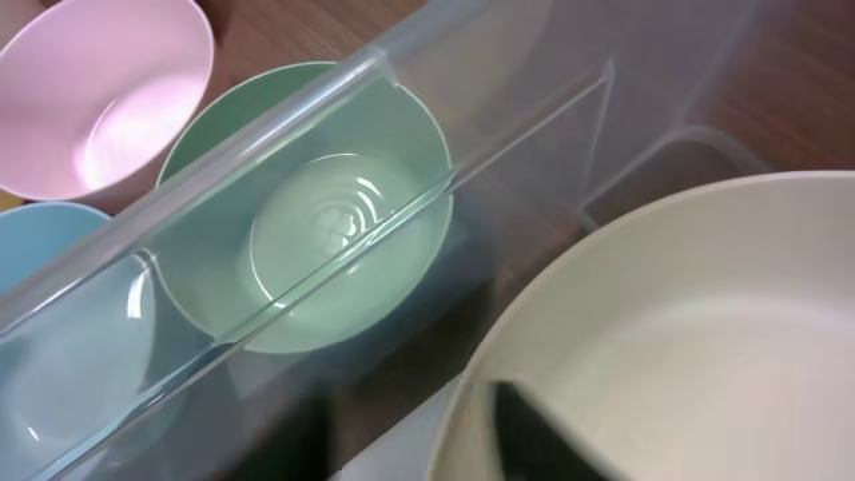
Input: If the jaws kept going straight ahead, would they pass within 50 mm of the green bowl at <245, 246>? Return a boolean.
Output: false
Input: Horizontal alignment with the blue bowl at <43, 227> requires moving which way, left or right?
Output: left
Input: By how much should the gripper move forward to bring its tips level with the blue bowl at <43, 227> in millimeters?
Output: about 96 mm
